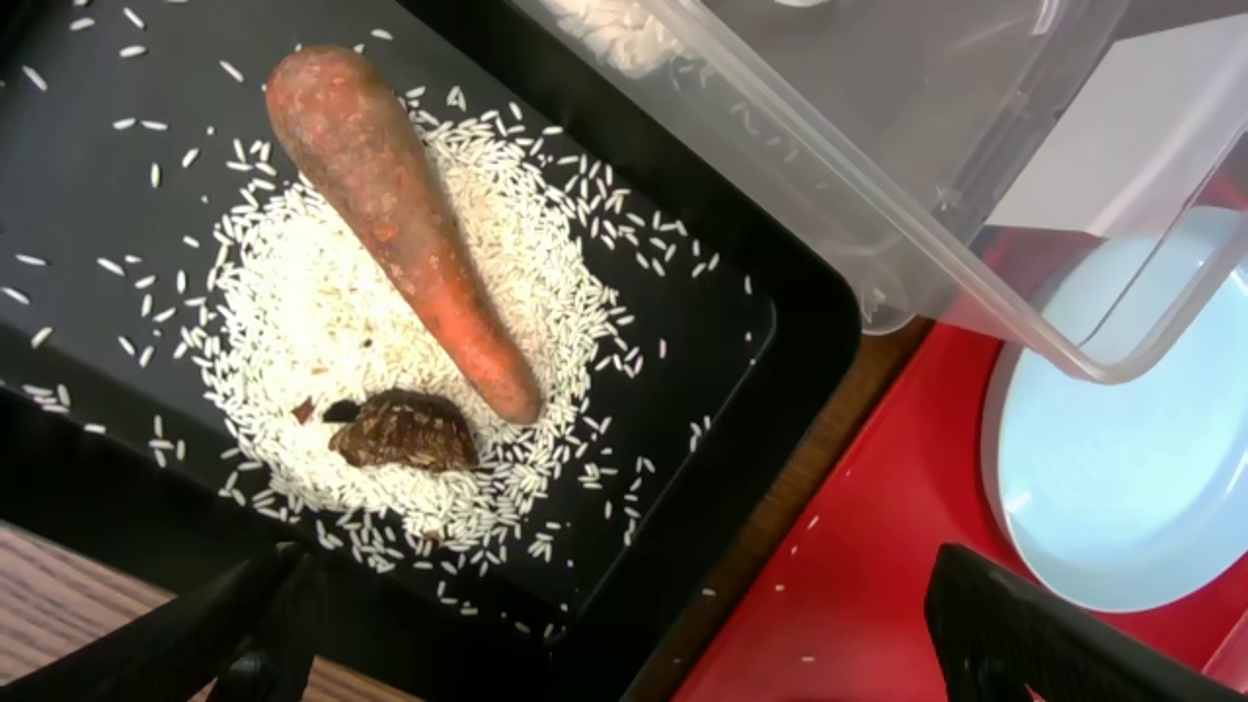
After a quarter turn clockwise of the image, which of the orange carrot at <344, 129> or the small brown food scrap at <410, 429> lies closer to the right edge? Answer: The orange carrot.
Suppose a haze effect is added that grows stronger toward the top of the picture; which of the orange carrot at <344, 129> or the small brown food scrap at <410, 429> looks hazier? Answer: The orange carrot.
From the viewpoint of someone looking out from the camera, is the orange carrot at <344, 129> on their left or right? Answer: Left.
